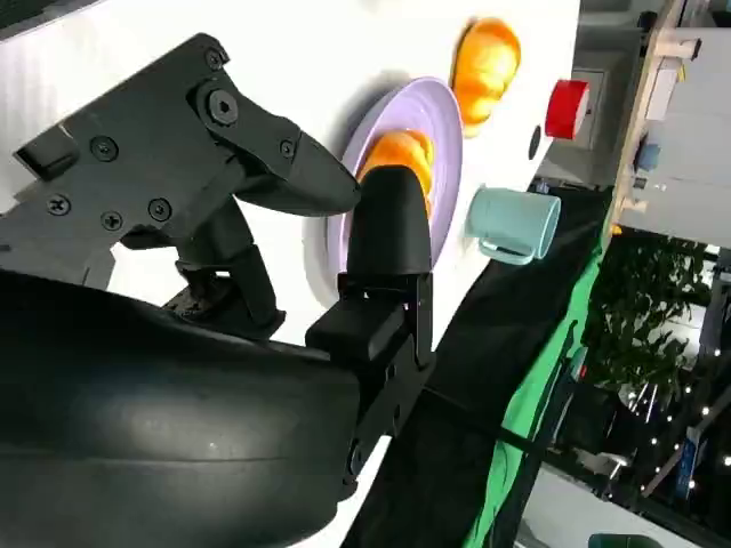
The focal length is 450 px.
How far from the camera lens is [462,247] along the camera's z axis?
0.57 m

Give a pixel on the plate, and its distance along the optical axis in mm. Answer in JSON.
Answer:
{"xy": [440, 113], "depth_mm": 379}

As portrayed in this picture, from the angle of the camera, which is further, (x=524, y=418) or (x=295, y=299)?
(x=524, y=418)

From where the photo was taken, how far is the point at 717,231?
2.35m

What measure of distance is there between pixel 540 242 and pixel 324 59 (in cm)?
36.2

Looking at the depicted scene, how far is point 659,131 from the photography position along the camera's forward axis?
2073 mm

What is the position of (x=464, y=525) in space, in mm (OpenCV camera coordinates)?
(171, 432, 773)

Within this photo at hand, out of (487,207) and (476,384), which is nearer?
(487,207)

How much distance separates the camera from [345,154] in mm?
288

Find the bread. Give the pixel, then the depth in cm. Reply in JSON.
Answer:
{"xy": [484, 64], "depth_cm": 39.6}

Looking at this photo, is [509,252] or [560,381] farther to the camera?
[560,381]

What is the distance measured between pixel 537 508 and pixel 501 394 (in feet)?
3.14

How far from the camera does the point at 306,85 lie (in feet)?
0.84

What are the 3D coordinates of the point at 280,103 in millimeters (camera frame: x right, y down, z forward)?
(-47, -96, 245)

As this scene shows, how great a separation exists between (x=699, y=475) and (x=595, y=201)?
400.8cm

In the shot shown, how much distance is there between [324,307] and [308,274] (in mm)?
41

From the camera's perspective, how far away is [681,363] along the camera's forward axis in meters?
4.01

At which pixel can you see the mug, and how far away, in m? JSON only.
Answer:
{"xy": [511, 224], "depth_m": 0.537}

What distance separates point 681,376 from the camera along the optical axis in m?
4.02

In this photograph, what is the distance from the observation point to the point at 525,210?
53.2 centimetres
